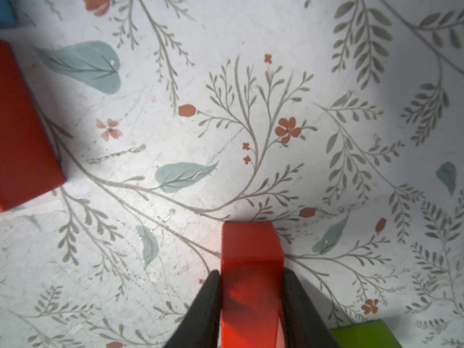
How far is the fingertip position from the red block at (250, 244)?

Approximately 1.8 cm.

